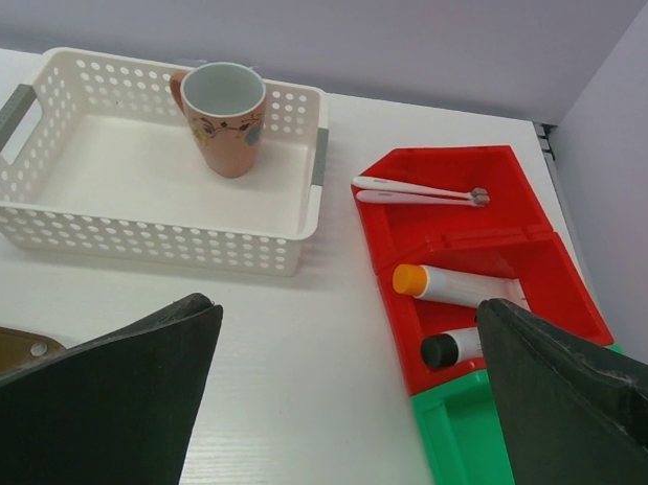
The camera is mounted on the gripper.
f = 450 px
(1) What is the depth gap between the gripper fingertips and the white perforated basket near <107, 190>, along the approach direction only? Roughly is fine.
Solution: 27 centimetres.
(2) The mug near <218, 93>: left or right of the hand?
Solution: Left.
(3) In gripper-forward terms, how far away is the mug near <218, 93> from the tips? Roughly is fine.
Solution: 33 centimetres.
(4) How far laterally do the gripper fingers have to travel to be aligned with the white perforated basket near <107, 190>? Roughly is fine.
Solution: 26 centimetres to the left.
